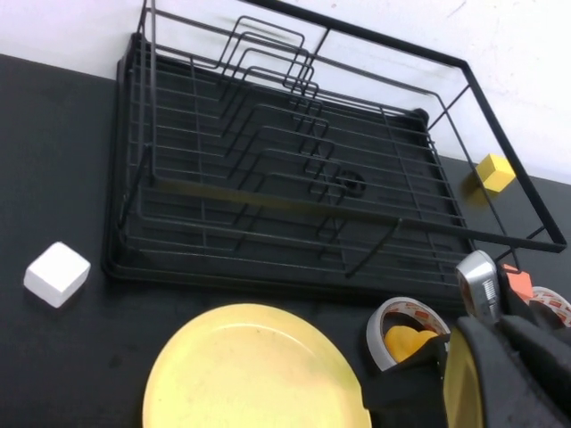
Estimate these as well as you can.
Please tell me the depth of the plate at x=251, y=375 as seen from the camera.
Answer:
47.0 centimeters.
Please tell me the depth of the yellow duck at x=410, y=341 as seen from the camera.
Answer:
54.3 centimeters.
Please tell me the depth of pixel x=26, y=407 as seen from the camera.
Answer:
38.7 centimeters.
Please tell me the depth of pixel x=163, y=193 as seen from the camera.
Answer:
55.5 centimeters.
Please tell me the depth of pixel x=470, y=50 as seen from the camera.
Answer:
74.3 centimeters.
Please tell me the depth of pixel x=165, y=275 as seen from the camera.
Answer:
48.8 centimeters.
